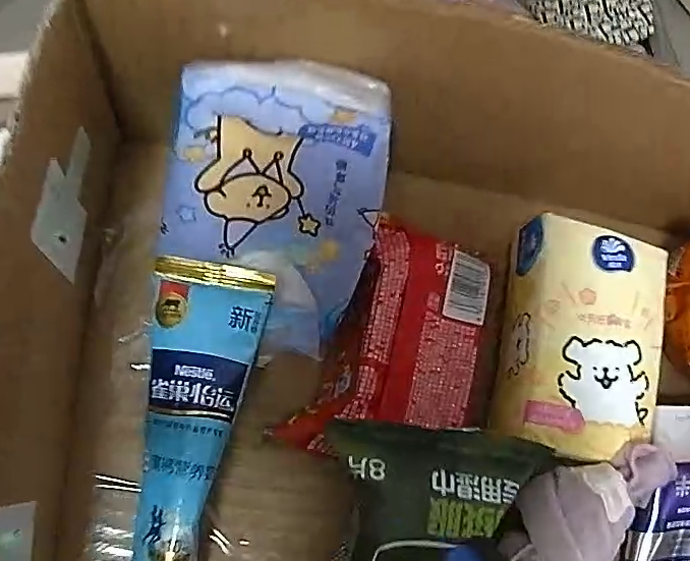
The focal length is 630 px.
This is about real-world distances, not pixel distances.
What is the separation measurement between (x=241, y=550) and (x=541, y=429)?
0.124m

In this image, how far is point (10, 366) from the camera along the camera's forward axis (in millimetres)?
165

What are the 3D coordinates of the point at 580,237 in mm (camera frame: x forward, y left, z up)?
(240, -96, 19)

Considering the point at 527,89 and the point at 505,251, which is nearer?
the point at 527,89

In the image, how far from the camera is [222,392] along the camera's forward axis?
20.9cm

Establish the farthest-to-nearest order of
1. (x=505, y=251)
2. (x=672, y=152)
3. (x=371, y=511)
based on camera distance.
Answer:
(x=505, y=251) → (x=672, y=152) → (x=371, y=511)

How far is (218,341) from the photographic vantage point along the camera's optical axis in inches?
8.34

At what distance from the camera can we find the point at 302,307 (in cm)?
22.5

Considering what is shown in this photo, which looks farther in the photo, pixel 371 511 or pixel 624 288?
pixel 624 288

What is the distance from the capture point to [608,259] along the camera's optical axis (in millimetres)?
238

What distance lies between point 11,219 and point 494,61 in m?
0.165

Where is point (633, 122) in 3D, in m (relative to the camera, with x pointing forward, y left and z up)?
(0.229, -0.119, 0.065)

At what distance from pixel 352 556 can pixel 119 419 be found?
0.345 ft

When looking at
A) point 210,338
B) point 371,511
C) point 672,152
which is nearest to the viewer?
point 371,511

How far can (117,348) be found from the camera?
9.33 inches

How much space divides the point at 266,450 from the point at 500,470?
0.303 ft

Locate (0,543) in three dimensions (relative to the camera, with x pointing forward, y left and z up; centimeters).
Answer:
(15.5, 10.2, -7.9)

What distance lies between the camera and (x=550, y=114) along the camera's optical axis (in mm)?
230

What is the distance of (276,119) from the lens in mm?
192

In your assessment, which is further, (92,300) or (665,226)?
(665,226)

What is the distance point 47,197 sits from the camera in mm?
182

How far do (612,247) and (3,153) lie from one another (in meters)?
0.221

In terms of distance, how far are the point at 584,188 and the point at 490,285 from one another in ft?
0.221
